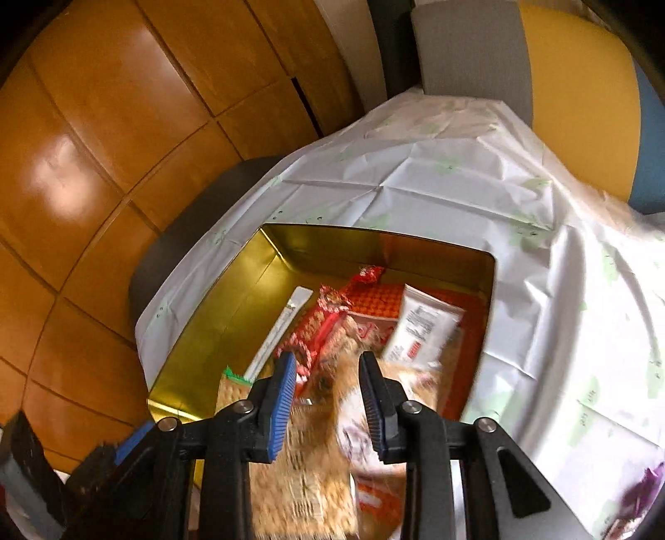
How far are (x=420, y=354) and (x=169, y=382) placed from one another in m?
0.270

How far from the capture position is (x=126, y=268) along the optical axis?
630mm

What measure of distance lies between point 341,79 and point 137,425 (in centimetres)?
190.4

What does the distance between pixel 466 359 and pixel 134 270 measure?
837 millimetres

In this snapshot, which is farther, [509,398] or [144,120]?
[144,120]

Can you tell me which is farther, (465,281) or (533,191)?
(533,191)

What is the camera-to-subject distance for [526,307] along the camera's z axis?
0.174 metres

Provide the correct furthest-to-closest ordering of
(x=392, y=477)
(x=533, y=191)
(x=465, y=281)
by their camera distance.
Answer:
(x=533, y=191) → (x=465, y=281) → (x=392, y=477)

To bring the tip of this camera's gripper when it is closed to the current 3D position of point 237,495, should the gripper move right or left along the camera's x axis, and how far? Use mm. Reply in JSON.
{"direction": "left", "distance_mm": 22}

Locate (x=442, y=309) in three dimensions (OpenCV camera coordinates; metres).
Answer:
(0.086, 0.015, 0.177)

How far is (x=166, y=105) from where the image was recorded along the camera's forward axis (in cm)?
51.6

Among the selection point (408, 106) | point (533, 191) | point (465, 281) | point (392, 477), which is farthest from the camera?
point (408, 106)

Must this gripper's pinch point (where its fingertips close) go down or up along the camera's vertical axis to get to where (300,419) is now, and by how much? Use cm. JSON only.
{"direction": "down", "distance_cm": 5.0}

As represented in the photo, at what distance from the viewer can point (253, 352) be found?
269mm

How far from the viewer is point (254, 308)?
1.003ft

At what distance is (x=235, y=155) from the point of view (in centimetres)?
78.0

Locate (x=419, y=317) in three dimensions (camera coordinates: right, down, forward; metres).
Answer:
(0.068, 0.021, 0.180)

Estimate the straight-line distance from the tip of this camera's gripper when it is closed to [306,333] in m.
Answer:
0.100

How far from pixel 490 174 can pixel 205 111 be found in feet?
2.739

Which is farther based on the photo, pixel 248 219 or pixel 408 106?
pixel 408 106

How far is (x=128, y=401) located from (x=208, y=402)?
914mm

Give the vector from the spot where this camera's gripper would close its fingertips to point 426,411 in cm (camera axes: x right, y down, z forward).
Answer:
(3.1, 0.3, -5.8)

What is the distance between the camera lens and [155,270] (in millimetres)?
541

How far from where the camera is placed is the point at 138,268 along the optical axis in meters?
0.613

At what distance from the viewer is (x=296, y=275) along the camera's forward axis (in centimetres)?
31.0

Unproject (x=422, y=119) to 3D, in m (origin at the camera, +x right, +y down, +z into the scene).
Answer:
(0.218, -0.388, 0.456)

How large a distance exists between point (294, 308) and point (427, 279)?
14.0 cm
